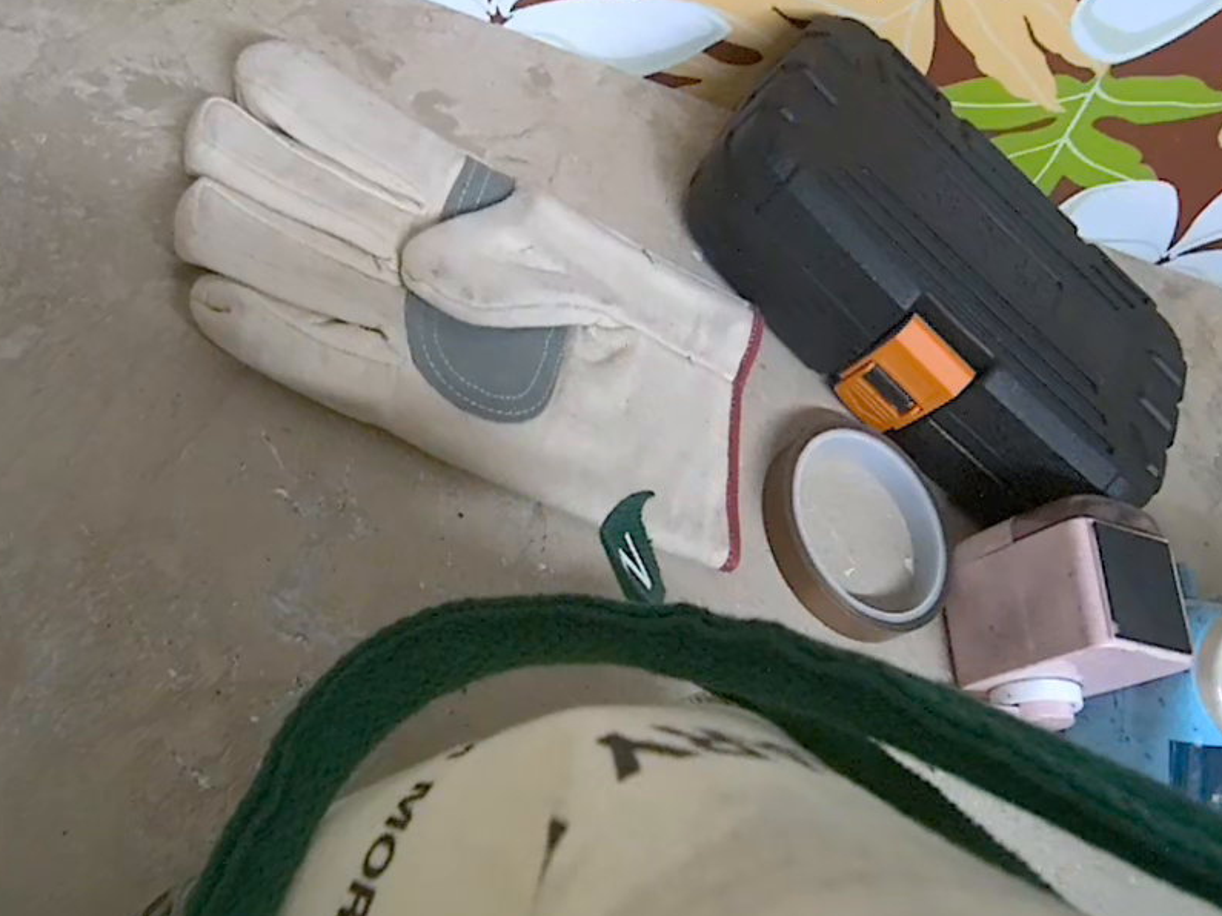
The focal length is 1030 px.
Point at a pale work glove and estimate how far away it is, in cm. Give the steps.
Location: (411, 286)
Endpoints: (185, 154), (735, 471)
Apparent size = sqrt((735 - 185)^2 + (471 - 154)^2) = 635 px
Physical size ≈ 24.3 cm
Distance = focal length * physical size / apparent size = 1030 * 24.3 / 635 = 39.4 cm
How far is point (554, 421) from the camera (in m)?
0.40
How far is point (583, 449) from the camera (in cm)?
40.2
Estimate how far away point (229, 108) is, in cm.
38.2
